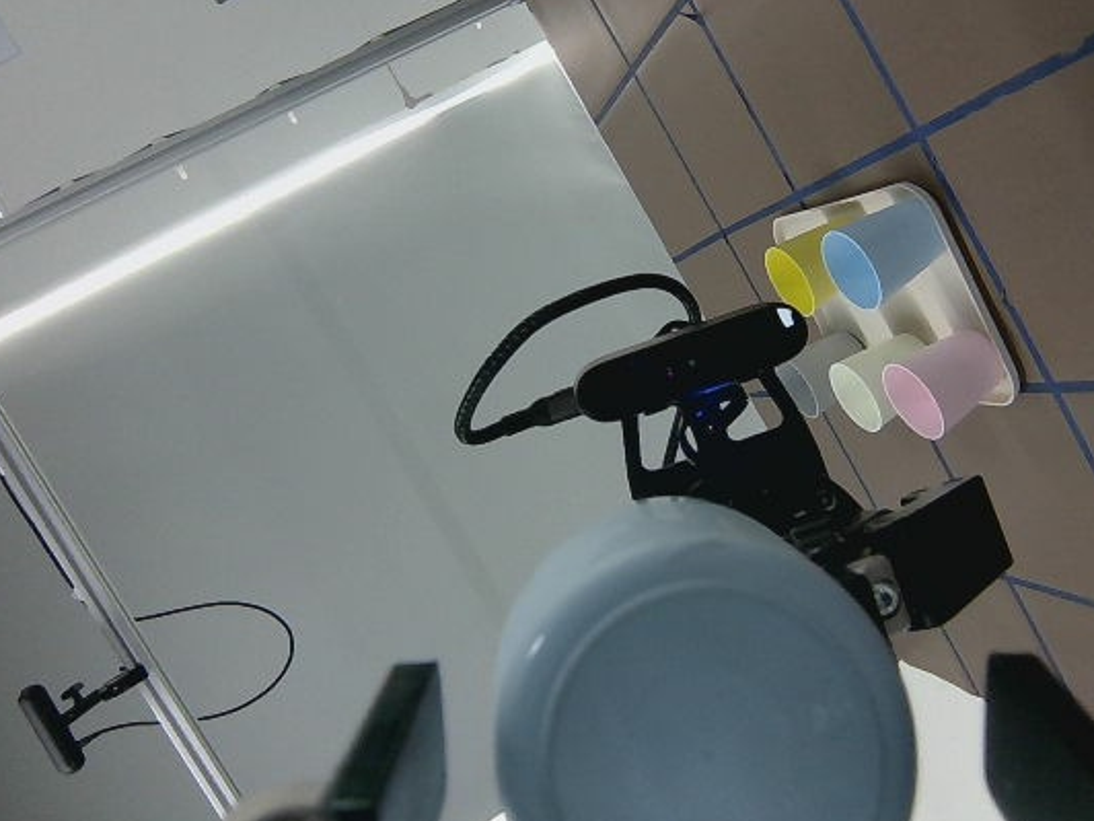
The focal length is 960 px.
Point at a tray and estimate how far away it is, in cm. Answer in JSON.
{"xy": [942, 301], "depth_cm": 86.8}
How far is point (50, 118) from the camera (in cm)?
230.7
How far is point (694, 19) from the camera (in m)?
1.011
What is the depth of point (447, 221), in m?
2.504
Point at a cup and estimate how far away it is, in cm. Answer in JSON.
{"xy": [942, 381], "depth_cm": 81.2}
